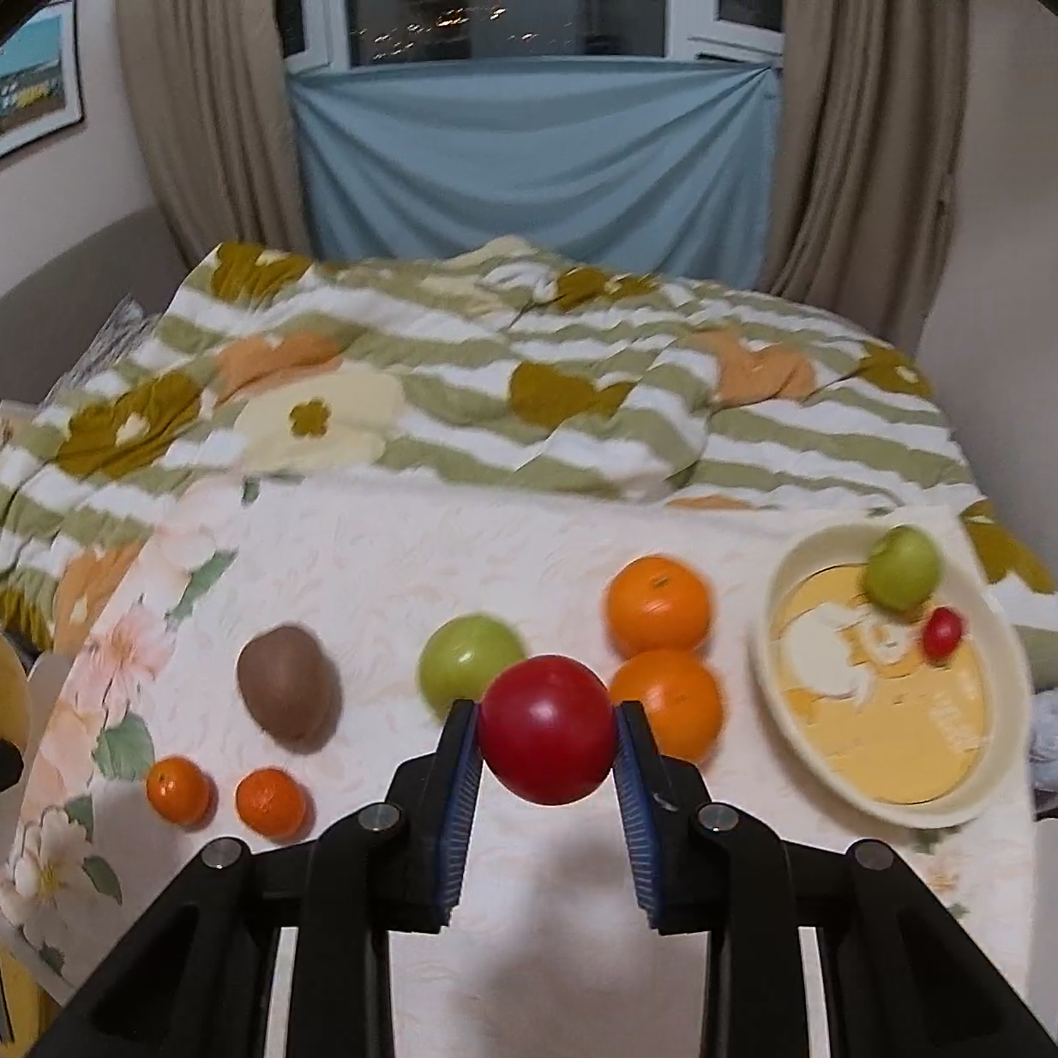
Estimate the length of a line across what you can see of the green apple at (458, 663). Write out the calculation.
Actual size ≈ 5.0 cm
Edge pixels: (423, 696), (503, 623)
Apparent size = √((503 − 423)² + (696 − 623)²) = 108 px
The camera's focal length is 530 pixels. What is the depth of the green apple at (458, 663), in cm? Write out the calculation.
Depth = focal length × actual size / apparent size = 530 × 5.0 / 108 = 24.5 cm
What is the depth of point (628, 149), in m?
0.998
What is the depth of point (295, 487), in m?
0.377
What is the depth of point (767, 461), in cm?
67.6
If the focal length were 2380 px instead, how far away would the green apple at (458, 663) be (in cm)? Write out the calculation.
Depth = focal length × actual size / apparent size = 2380 × 5.0 / 108 = 110.2 cm
